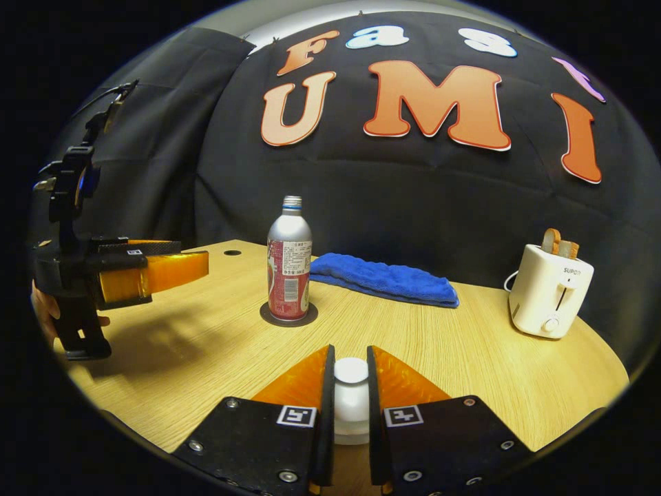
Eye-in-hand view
Checking: how far is the point at x=195, y=377 from the lid knob @ x=351, y=370? Report lengths in inches. Roughly is fine.
Answer: Straight line: 8 inches.
The point at x=450, y=128 is how far from the point at x=368, y=100? Report lengths in inches. Roughly is fine.
Answer: 9 inches or so.
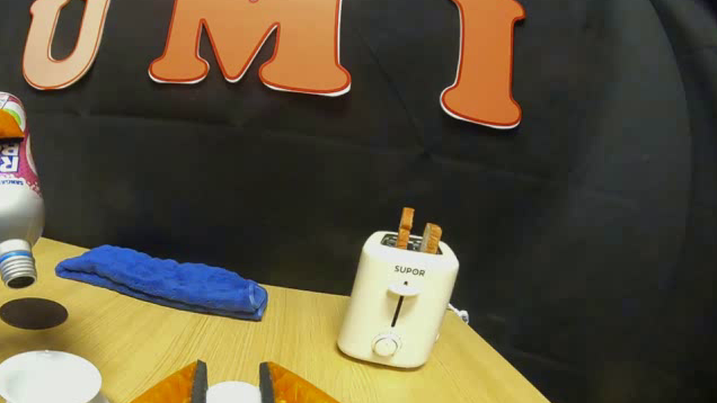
Checking: how far is the towel @ x=164, y=281 from the white teacup lid @ x=235, y=402? Report lengths in inches. Roughly is fine.
Answer: Straight line: 18 inches.
The coaster @ x=33, y=313 is how far from the point at x=244, y=99? Report lengths in inches. Roughly is fine.
Answer: 20 inches or so.
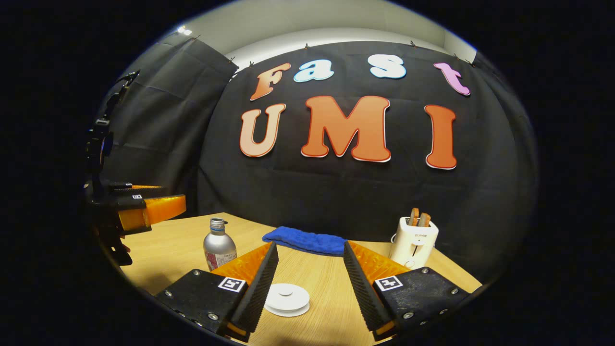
Checking: how far is the point at x=316, y=271 from the bottle @ x=219, y=245? Report lengths in inches. Roughly is fine.
Answer: Straight line: 12 inches.
The point at x=265, y=133 is how far from the point at x=246, y=167? Report lengths in inches. Roughly is fine.
Answer: 9 inches or so.
